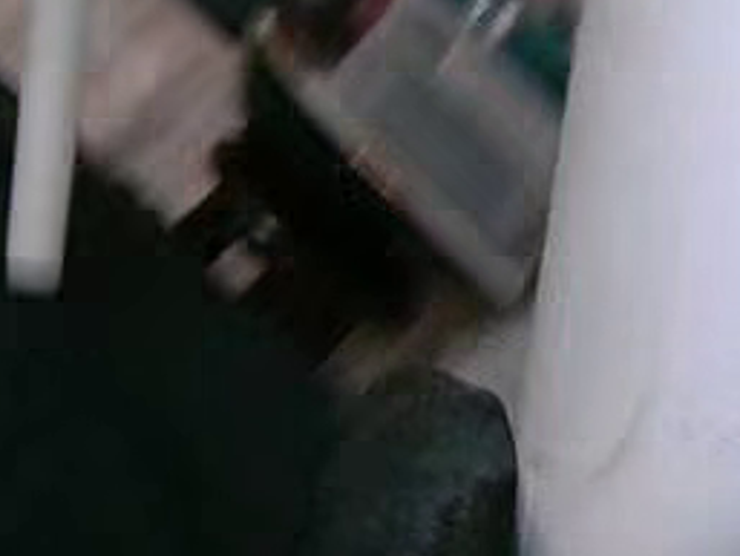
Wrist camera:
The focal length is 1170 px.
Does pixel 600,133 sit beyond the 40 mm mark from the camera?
yes
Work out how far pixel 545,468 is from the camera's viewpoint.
79 mm
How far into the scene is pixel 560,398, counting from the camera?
78 mm
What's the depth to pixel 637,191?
72 mm
